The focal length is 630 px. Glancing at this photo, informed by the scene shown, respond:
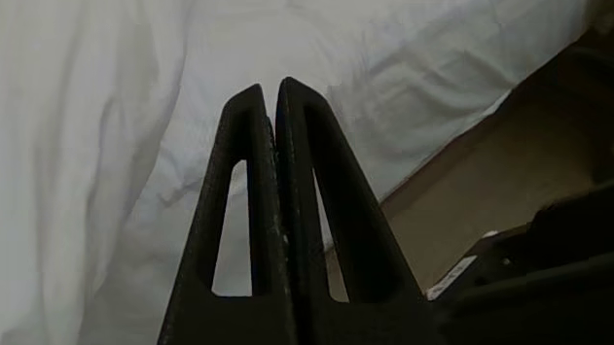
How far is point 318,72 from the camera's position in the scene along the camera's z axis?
0.717m

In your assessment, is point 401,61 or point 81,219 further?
point 401,61

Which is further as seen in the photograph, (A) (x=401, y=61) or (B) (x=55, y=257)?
(A) (x=401, y=61)

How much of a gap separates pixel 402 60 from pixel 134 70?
0.422 m

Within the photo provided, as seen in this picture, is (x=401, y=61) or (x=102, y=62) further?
(x=401, y=61)

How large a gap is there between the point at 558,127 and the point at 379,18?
954mm

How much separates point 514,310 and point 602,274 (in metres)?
0.034

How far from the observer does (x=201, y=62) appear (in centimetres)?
65.4

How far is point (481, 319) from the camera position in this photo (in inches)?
9.82

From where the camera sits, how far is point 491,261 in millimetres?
322

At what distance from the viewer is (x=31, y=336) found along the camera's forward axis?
13.17 inches

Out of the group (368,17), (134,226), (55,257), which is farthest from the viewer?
(368,17)

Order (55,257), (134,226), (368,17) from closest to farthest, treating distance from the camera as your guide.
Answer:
(55,257)
(134,226)
(368,17)

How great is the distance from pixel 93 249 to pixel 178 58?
8.05 inches

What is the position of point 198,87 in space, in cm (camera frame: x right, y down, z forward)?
(-10.9, -8.6, 63.1)

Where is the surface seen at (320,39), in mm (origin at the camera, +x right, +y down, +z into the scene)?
(15, -157, 747)

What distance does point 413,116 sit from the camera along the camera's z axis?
88.7cm

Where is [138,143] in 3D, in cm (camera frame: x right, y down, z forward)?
(-13.0, -2.2, 47.7)

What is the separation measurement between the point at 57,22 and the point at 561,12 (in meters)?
0.977

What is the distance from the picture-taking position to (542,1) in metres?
1.079

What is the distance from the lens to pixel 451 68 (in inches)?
35.96

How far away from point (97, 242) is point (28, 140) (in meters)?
0.093

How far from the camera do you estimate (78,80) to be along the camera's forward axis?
1.426 feet
